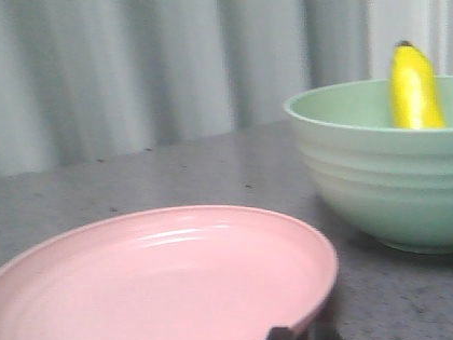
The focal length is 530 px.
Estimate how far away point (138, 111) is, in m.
0.69
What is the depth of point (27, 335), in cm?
28.5
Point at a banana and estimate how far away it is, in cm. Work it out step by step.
Location: (417, 110)
Endpoints: (390, 87), (435, 82)
Size in the image = √((435 − 390)² + (87 − 82)²) = 45 px
Actual size ≈ 3.5 cm
Depth = focal length × actual size ÷ size in the image = 530 × 3.5 ÷ 45 = 41.2 cm
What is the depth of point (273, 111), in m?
0.80
